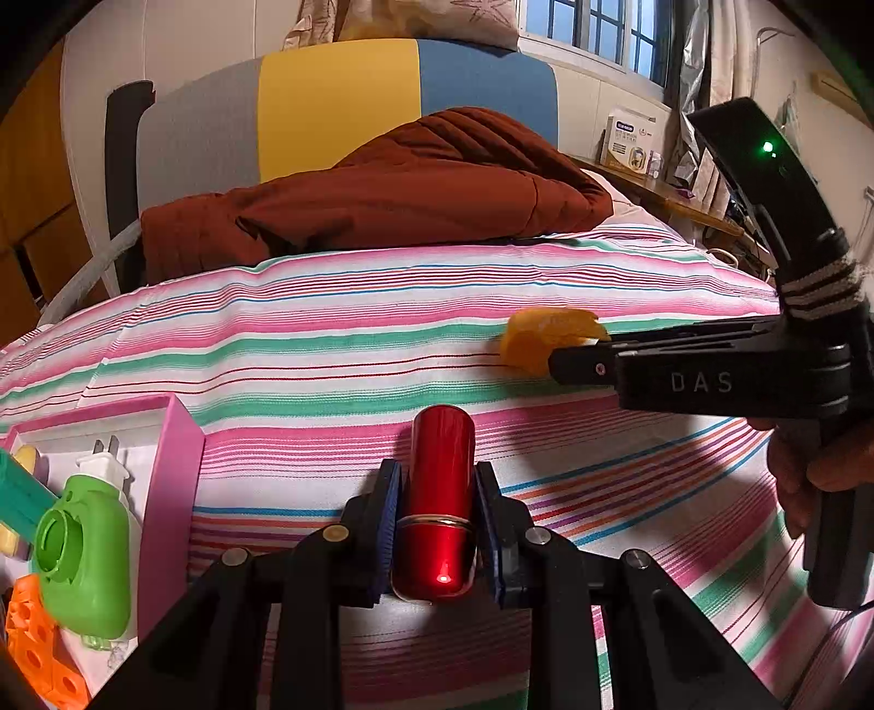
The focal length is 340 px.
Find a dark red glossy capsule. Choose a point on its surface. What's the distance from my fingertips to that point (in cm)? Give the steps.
Where the fingertips would meet: pixel (433, 469), depth ≈ 13.1 cm
Dark red glossy capsule: pixel (435, 545), depth ≈ 8.6 cm
Forward = object depth − fingertip depth = 8.6 − 13.1 = -4.5 cm
Right of the fingertips ≈ 0.1 cm
Down from the fingertips ≈ 1.1 cm
Total distance = √(forward² + right² + down²) = √((-4.5)² + 0.1² + 1.1²) = 4.6 cm
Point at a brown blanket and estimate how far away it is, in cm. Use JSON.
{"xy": [456, 173], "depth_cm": 25.7}
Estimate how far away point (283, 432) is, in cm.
13.4
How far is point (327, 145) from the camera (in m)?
0.574
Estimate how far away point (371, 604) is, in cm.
6.3
